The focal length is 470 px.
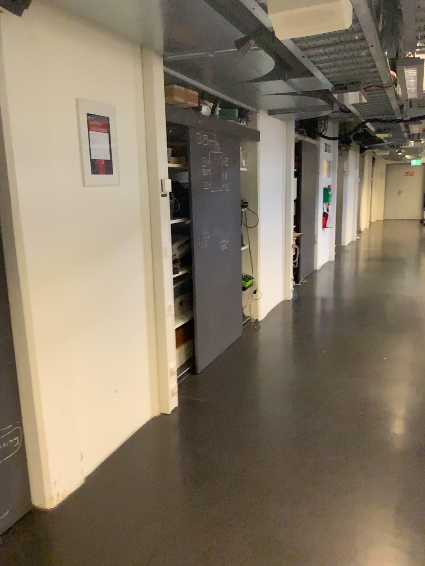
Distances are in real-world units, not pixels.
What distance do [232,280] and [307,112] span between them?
183 cm

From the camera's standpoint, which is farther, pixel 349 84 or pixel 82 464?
pixel 349 84

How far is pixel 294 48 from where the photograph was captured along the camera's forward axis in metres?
2.23

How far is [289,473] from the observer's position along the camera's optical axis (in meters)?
2.45

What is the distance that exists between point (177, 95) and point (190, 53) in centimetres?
124

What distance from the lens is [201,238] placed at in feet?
12.6

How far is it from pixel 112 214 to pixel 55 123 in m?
0.59

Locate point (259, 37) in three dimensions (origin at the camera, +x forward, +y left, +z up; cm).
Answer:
(209, -20, 108)

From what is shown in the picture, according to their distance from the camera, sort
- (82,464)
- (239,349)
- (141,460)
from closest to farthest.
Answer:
(82,464) → (141,460) → (239,349)

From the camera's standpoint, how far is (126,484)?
239 centimetres

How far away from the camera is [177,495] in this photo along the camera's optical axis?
2297 millimetres

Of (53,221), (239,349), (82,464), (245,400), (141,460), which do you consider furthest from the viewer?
(239,349)

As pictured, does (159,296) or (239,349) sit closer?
(159,296)

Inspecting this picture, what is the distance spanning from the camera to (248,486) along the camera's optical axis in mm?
2352

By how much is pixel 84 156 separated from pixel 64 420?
50.4 inches

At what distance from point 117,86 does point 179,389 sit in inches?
83.9

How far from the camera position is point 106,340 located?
260 centimetres

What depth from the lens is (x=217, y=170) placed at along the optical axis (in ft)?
12.8

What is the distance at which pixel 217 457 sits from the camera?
103 inches

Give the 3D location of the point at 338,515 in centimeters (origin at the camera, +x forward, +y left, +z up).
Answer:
(213, -56, -105)

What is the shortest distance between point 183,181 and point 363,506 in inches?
94.3

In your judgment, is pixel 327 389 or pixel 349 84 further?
pixel 327 389

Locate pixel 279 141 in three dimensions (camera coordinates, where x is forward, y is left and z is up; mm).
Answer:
(4961, -687, 1468)
